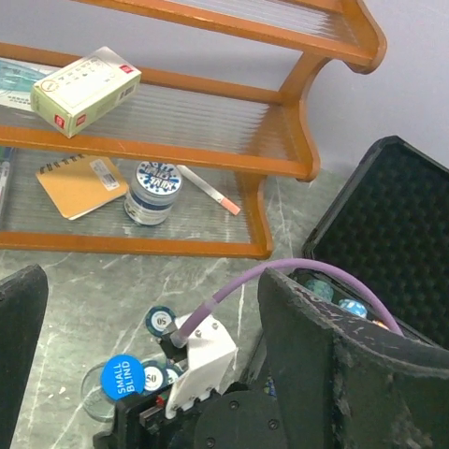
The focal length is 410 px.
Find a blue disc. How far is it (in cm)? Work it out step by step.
Location: (123, 371)
Endpoints: (101, 382), (143, 369)
Span in the image = √((143 − 101)² + (382 − 369)²) = 44 px
Actual span ≈ 4.8 cm
Distance from the camera = focal length × actual span / span in the image = 410 × 4.8 / 44 = 44.7 cm
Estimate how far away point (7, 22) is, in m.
0.66
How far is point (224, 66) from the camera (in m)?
0.65
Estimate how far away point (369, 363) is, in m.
0.07
